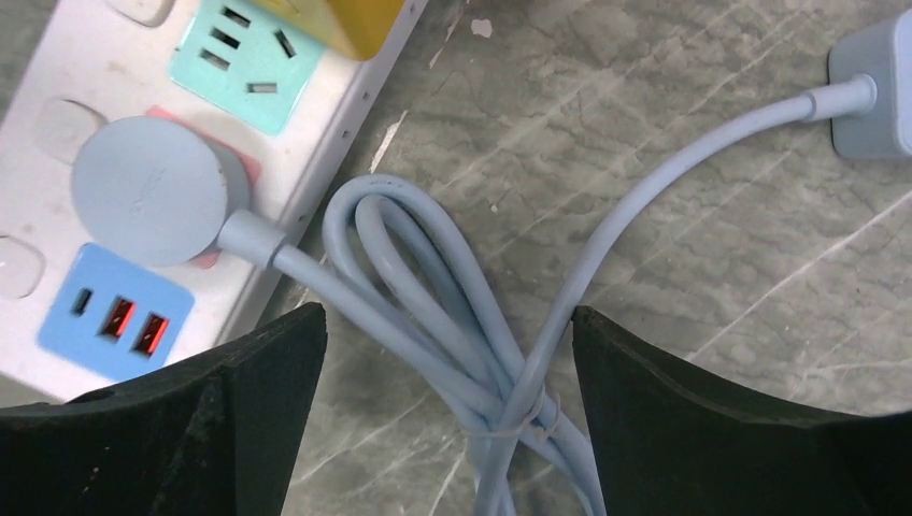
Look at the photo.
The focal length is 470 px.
Prompt: Please indicate whether the socket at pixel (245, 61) is to the right or left of the gripper jaws in the image.
Response: left

Prompt: With the yellow cube adapter as the reference, is the plug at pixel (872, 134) to its left or right in the image?
Response: right

Prompt: In the direction the gripper is pointing, would moving 0.09 metres take the fingertips beyond the plug? Return a boolean.
Response: true

